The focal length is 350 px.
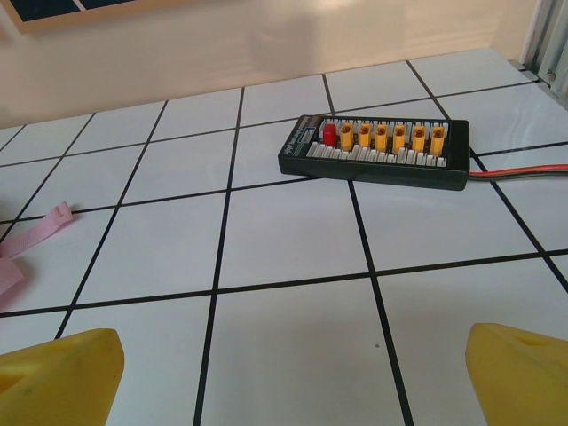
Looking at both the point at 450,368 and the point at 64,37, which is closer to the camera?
the point at 450,368

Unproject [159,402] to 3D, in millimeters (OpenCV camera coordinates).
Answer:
(-65, 97, 181)

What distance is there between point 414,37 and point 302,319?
14.11 inches

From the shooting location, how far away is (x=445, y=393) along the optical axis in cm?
16.2

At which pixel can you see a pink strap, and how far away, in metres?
[35, 226], 0.302 metres

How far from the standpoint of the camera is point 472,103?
33.0 cm

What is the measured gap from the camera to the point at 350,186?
0.902 feet

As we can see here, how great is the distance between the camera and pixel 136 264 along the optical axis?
25.2cm

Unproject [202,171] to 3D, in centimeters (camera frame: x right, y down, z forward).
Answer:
(-7.4, -4.1, 32.1)

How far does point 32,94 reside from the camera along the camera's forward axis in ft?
1.455

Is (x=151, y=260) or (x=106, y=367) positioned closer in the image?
(x=106, y=367)

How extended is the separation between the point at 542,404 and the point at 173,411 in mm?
165

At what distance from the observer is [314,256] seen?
232mm

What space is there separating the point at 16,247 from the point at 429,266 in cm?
31.8

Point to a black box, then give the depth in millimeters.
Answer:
[377,150], 273 millimeters

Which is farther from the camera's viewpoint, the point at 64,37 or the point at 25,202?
the point at 64,37

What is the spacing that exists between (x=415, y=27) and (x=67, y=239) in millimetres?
415

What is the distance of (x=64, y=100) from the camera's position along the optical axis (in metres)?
0.450

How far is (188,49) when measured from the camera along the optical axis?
407 millimetres
